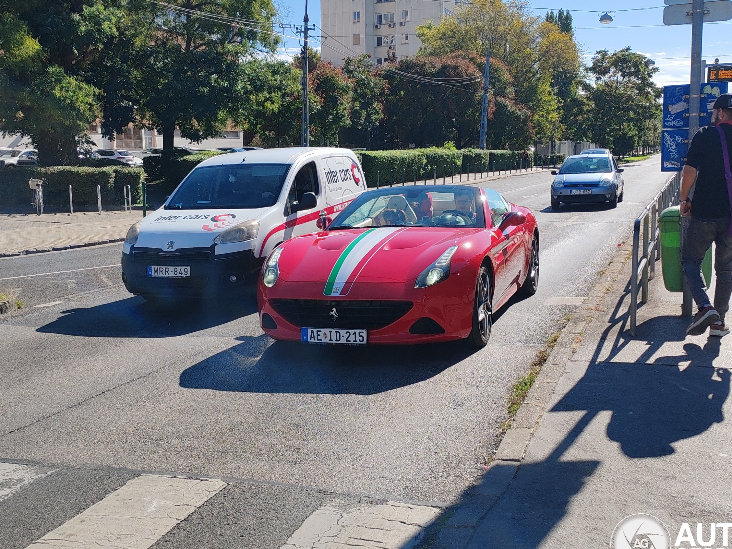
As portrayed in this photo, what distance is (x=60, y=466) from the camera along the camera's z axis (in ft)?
14.3

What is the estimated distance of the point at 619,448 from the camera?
431 cm

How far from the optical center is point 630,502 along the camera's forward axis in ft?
12.0

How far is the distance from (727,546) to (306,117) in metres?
30.8

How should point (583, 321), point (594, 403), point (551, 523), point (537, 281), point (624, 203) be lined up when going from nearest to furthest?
1. point (551, 523)
2. point (594, 403)
3. point (583, 321)
4. point (537, 281)
5. point (624, 203)

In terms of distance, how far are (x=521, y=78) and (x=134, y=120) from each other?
1905 inches

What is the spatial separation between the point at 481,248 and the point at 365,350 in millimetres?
1366

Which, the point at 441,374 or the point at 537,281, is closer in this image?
the point at 441,374

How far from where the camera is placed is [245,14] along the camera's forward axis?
3179cm

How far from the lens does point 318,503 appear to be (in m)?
3.80

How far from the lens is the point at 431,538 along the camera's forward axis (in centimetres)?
339

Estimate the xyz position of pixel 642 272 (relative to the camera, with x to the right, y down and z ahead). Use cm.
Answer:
(267, -2, 753)

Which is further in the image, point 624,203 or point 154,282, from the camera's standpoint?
point 624,203

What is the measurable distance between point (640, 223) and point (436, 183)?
38.2 m

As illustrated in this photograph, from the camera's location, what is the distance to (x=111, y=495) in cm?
392

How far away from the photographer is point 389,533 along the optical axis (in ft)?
11.3

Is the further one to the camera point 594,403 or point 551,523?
point 594,403

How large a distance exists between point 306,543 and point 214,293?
17.8 ft

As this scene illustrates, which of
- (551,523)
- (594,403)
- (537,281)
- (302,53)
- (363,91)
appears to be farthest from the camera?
(363,91)

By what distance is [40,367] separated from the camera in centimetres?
656

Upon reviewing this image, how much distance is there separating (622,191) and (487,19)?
46.6 metres

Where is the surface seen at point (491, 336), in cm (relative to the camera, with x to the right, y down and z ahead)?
(118, 58, 730)

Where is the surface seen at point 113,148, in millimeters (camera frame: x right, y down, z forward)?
(-19768, -9846, 59877)
